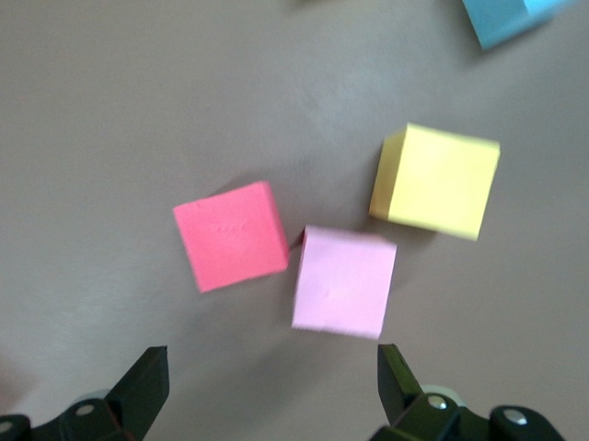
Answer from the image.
Tell me the horizontal and vertical moves to align the end effector with the light blue block @ (498, 20).
1) right: 15.2 cm, then up: 18.9 cm 2) right: 15.2 cm, then down: 18.9 cm 3) left: 15.2 cm, then down: 18.9 cm 4) left: 15.2 cm, then up: 18.9 cm
1) right: 15.2 cm, then up: 18.9 cm
Robot, is the pink block @ (232, 231) under 20 cm from your finger tips?
1) Yes 2) No
1) Yes
The yellow cube — how much sideways and how much up or down to line up?
1) left: 10.1 cm, then down: 8.2 cm 2) right: 10.1 cm, then down: 8.2 cm 3) left: 10.1 cm, then up: 8.2 cm 4) right: 10.1 cm, then up: 8.2 cm
4) right: 10.1 cm, then up: 8.2 cm
how far in front of the tool tip is the light blue block @ (498, 20), along the approach
1) 10.3 cm 2) 5.1 cm
1) 10.3 cm
Tell me whether the jaws would still fall short of the yellow cube once pushed 3 cm along their axis.
1) Yes 2) No
1) Yes
